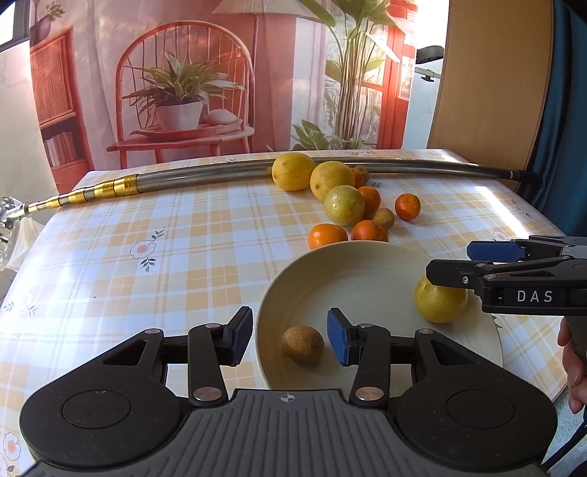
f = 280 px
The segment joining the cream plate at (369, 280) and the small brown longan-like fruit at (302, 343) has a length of 10.3 cm.
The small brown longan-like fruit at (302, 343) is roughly 2.9 cm across.
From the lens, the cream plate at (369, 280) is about 24.4 cm away.
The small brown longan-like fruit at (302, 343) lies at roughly 17.1 cm from the camera.
